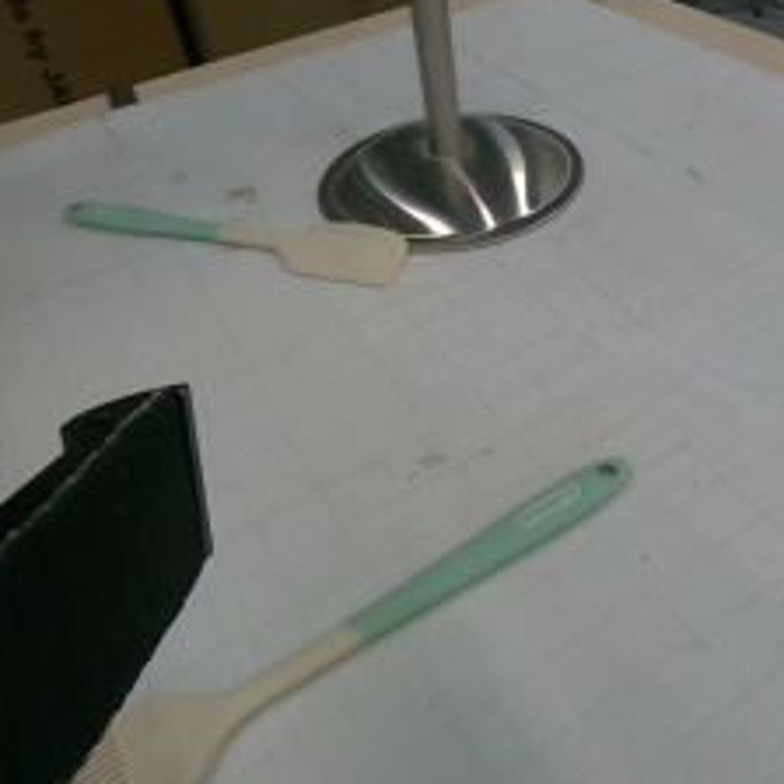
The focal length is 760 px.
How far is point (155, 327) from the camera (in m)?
0.35
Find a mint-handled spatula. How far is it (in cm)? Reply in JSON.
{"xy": [330, 250], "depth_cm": 38.1}
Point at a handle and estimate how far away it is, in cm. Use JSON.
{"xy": [572, 498], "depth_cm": 25.4}
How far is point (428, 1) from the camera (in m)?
0.36
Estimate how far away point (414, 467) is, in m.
0.28
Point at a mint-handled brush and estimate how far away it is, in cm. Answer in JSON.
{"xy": [152, 761], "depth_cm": 20.3}
